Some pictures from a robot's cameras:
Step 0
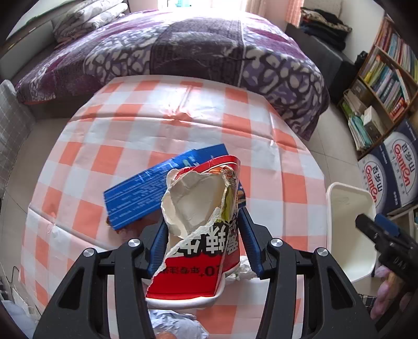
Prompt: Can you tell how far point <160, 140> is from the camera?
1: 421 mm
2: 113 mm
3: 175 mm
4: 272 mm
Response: 4

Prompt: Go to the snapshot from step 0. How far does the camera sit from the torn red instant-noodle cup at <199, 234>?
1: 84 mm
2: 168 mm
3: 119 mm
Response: 1

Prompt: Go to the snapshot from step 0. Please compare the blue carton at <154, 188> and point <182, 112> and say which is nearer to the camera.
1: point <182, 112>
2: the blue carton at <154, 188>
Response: 2

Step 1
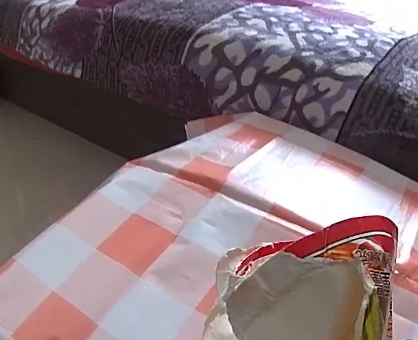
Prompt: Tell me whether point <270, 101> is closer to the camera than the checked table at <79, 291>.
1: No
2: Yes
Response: 1

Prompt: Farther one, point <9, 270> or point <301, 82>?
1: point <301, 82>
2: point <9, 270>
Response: 1

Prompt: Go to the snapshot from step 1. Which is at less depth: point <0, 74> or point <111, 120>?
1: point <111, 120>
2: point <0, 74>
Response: 1

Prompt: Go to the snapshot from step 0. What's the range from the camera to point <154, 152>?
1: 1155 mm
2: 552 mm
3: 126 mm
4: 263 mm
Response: 4

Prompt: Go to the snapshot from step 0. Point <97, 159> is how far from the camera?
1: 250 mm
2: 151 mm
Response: 1

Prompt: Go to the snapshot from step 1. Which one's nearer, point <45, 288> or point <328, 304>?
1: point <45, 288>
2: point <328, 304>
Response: 2

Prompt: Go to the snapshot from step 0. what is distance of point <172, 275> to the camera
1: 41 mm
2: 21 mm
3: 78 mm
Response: 3

